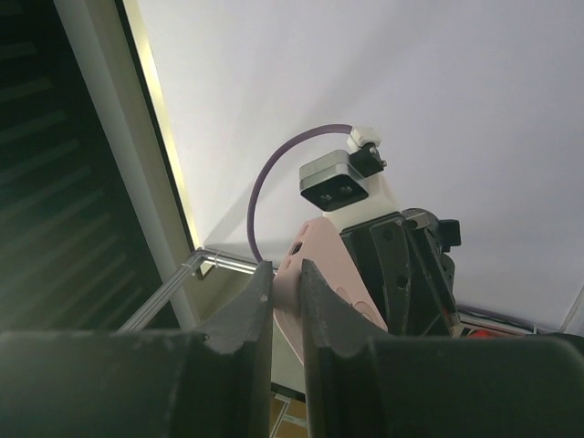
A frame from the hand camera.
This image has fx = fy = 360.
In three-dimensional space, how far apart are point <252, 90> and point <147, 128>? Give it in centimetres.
approx. 162.5 centimetres
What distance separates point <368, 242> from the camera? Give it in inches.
approx. 10.3 inches
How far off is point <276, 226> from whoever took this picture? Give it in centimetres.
approx. 91.6 centimetres
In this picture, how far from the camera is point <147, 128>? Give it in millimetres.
approx. 2109 millimetres
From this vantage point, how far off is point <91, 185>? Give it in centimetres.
approx. 205.2 centimetres
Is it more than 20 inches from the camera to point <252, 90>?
yes
